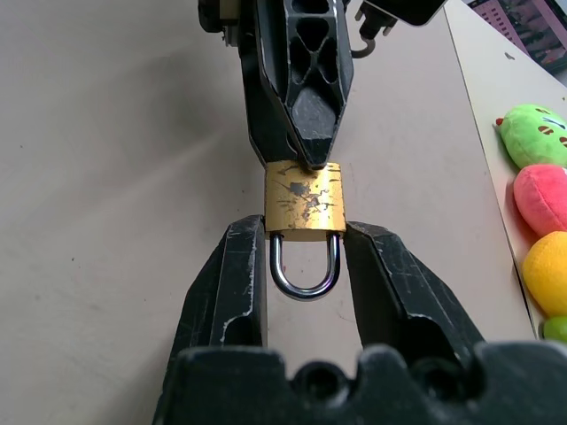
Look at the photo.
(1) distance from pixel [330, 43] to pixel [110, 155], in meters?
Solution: 0.099 meters
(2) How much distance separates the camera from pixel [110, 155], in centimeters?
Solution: 14.7 centimeters
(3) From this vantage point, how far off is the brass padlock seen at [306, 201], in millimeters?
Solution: 103 millimeters
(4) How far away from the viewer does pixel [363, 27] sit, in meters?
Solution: 0.183 meters
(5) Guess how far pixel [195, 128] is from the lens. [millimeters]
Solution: 176 millimeters
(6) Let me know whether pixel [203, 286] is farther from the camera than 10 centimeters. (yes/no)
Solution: no
